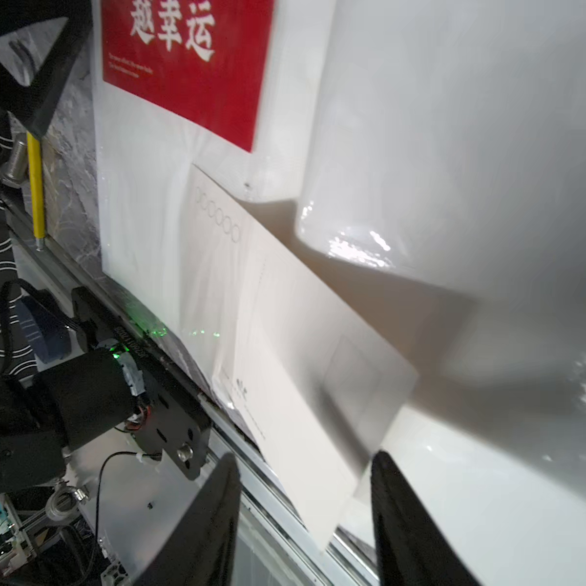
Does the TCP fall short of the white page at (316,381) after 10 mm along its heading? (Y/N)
Y
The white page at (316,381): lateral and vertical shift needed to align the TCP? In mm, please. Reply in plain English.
Lining up the fingers on the white page at (316,381) means moving them 3 mm right and 5 mm up.
